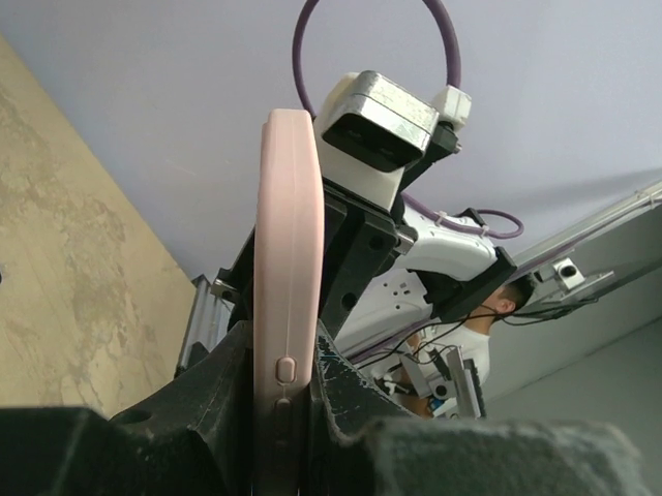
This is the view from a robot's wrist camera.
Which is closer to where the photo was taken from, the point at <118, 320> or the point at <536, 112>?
That's the point at <118, 320>.
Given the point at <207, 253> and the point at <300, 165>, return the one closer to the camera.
The point at <300, 165> is nearer the lens.
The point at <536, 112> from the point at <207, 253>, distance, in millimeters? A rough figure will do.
Approximately 637 mm.
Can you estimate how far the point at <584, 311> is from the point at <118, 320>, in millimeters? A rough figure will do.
Close to 3375 mm.
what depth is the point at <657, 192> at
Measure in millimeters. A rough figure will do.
The depth is 878 mm.
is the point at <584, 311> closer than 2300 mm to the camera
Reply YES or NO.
NO
